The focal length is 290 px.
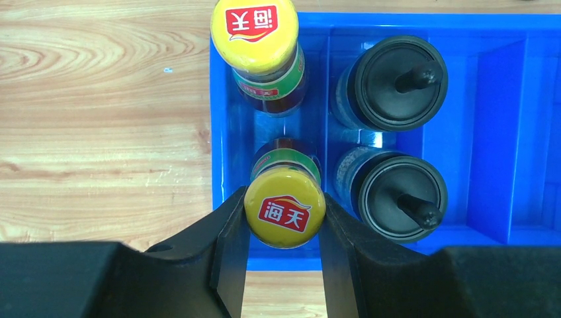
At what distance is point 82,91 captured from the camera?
29.6 centimetres

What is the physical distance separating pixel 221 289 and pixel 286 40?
0.087 metres

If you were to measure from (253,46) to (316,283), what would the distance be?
28.5 cm

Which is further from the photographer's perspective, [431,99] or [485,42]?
[485,42]

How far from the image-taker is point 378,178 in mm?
190

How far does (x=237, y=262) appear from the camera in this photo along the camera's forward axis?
108 mm

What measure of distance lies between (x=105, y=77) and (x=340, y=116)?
245 millimetres

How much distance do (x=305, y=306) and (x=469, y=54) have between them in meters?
0.318

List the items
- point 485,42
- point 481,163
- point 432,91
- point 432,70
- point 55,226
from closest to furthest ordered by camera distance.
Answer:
point 432,70, point 432,91, point 485,42, point 481,163, point 55,226

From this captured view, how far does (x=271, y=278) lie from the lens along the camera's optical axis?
1.050 feet

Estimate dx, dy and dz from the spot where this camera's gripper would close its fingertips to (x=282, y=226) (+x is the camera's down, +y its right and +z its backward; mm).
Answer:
(7, 0, 38)

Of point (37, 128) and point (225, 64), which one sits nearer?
point (225, 64)

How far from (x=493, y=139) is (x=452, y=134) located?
0.038 m

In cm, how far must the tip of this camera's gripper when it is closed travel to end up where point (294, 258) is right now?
9.9

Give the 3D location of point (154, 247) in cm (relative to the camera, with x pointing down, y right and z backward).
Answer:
(2.3, -3.6, -7.7)

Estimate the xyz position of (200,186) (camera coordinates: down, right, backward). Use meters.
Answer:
(0.026, -0.091, -0.308)

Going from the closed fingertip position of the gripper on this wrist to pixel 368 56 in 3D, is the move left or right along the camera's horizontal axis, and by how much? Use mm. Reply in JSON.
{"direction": "right", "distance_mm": 54}

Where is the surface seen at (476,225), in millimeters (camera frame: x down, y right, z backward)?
(66, 198, -292)

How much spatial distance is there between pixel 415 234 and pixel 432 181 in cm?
3.8

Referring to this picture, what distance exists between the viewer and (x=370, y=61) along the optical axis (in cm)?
18.2

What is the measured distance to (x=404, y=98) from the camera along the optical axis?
184 millimetres

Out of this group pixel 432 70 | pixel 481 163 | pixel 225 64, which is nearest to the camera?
pixel 432 70

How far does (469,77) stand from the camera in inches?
11.50

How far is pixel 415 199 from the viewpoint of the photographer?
6.62 inches

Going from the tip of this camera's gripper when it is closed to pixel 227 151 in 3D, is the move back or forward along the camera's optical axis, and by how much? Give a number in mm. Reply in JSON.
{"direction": "forward", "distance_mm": 72}

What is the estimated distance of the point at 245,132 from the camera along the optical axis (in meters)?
0.292

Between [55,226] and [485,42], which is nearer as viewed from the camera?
[485,42]
